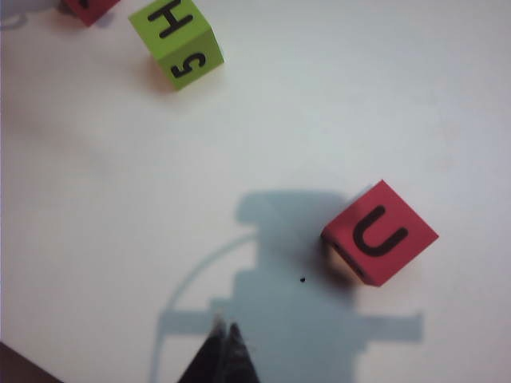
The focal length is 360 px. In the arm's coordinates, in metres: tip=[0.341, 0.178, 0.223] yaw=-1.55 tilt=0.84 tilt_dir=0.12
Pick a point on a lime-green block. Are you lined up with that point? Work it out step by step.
Lime-green block: pixel (174, 31)
Spot straight below the gripper: (276, 309)
Offset right in the picture ≈ -0.079 m
Offset up in the picture ≈ 0.209 m
Picture right, in the arm's axes = (cos(yaw), sin(yaw)) = (cos(-1.55), sin(-1.55)) = (0.021, -1.000)
Picture up, in the arm's axes = (-sin(yaw), cos(yaw)) = (1.000, 0.021)
Move = offset right × picture right + offset up × picture up = -0.079 × (0.021, -1.000) + 0.209 × (1.000, 0.021) = (0.207, 0.083) m
Goal = tip + move = (0.341, 0.178) + (0.207, 0.083) = (0.548, 0.261) m
Distance to move = √(0.207² + 0.083²) = 0.223 m
Lined up (within 0.02 m)? 0.223 ≥ 0.02, so no
